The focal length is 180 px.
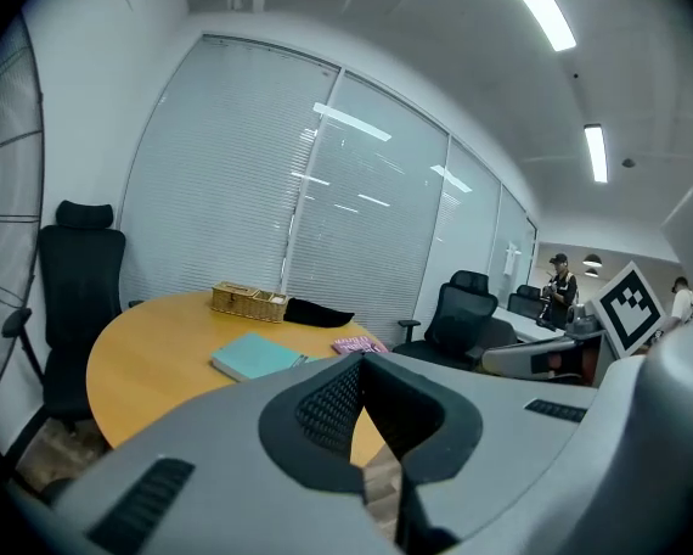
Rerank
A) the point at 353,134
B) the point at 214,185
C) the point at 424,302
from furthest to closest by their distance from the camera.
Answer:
the point at 424,302 > the point at 353,134 > the point at 214,185

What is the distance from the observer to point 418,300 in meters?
1.466

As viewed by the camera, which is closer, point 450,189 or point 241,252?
point 241,252

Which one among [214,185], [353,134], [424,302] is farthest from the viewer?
[424,302]

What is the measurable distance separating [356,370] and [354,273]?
43.60 inches

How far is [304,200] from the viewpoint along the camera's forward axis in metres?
0.981

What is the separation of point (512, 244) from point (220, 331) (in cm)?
319.0

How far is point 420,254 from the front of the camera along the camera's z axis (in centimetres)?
136.5

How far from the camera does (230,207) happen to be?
844 millimetres

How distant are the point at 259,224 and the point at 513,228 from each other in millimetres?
3028

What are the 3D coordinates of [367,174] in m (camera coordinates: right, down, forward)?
(0.131, -0.663, 1.070)

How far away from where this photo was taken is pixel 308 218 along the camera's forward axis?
101.6cm

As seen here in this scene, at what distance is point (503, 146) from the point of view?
1.538 metres

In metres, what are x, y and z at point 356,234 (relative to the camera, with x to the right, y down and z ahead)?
(0.065, -0.276, 1.144)

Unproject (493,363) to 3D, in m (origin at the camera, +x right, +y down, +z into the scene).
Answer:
(0.136, 0.084, 0.136)

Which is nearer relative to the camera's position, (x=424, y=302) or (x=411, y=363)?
(x=411, y=363)

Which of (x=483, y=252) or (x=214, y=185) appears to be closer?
(x=214, y=185)

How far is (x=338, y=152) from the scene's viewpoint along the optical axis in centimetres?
97.3

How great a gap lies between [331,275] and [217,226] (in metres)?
0.708

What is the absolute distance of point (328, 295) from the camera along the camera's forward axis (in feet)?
3.853

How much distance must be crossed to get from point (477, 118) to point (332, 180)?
1893 mm

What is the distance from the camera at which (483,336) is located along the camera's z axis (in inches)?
47.32

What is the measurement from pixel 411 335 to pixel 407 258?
2.105ft
